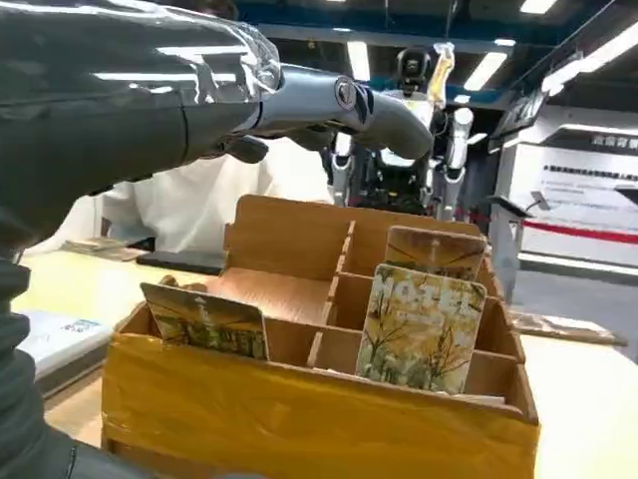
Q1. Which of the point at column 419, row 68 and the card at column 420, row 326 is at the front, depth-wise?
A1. The card at column 420, row 326.

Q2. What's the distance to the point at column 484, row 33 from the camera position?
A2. 363.4 centimeters.

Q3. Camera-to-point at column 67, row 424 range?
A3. 24.6 centimeters.

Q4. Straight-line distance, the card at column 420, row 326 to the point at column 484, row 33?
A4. 410.8 centimeters.

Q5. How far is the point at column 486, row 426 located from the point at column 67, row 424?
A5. 22.9 centimeters.

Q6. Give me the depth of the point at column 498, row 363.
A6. 20.6 centimeters.

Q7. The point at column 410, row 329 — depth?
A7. 21.0 centimeters.

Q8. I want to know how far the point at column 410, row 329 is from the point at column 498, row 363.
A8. 4.6 centimeters.

